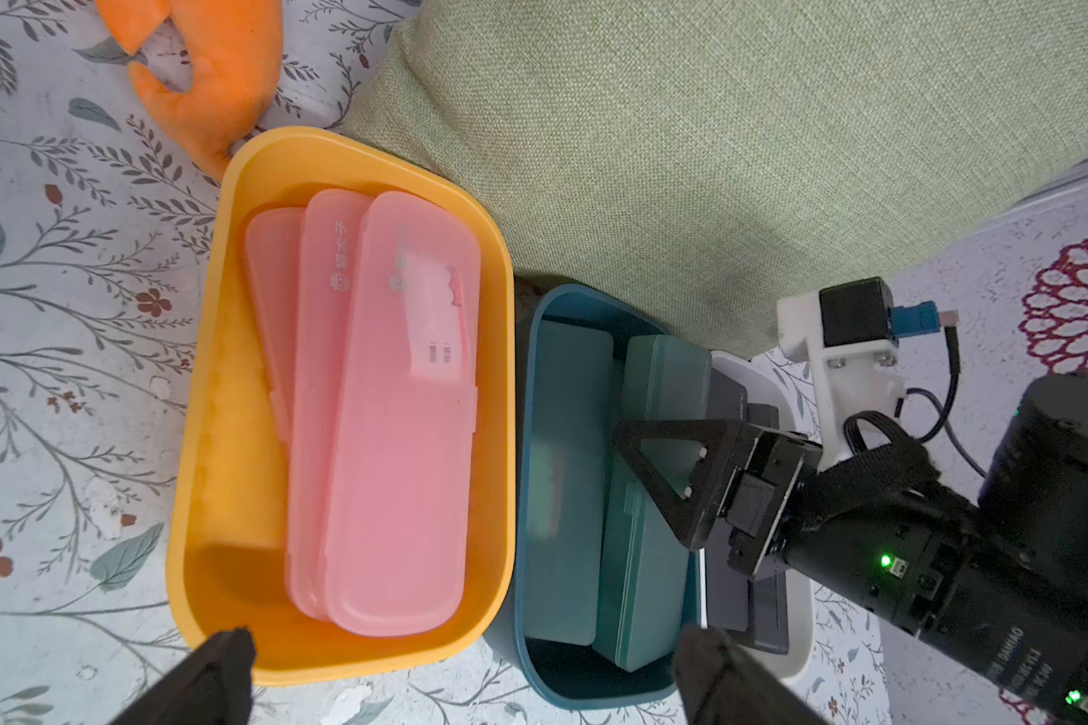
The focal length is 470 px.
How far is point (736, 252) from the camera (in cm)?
29.5
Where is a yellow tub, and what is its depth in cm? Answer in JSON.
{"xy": [228, 531], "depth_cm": 24.0}
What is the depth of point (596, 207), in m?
0.276
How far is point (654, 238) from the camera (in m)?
0.290
